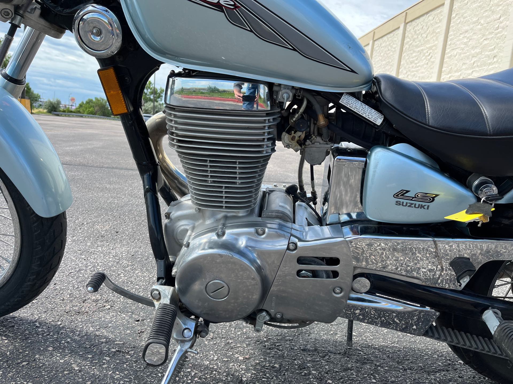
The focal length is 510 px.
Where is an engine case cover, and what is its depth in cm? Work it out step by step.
Position in the image: (224, 258)
Edge pixels: (167, 218), (269, 290)
Size in pixels = √((269 - 167)² + (290 - 218)²) = 125 px
True size ≈ 23.7 cm
Depth = focal length × true size / size in pixels = 510 × 23.7 / 125 = 96.7 cm
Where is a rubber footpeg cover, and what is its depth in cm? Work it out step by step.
Position in the image: (160, 335)
Edge pixels: (152, 365), (168, 304)
Size in pixels = √((168 - 152)² + (365 - 304)²) = 63 px
True size ≈ 11.6 cm
Depth = focal length × true size / size in pixels = 510 × 11.6 / 63 = 93.9 cm
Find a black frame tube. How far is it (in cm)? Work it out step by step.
Position in the image: (140, 142)
Edge pixels: (120, 8), (167, 283)
Size in pixels = √((167 - 120)² + (283 - 8)²) = 279 px
True size ≈ 57.1 cm
Depth = focal length × true size / size in pixels = 510 × 57.1 / 279 = 104.4 cm
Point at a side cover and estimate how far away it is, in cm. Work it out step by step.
Position in the image: (410, 188)
Edge pixels: (365, 174), (474, 202)
Size in pixels = √((474 - 365)² + (202 - 174)²) = 113 px
True size ≈ 20.3 cm
Depth = focal length × true size / size in pixels = 510 × 20.3 / 113 = 91.6 cm
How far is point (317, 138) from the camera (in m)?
0.994
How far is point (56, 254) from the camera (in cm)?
111.5
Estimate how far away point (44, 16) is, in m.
0.997
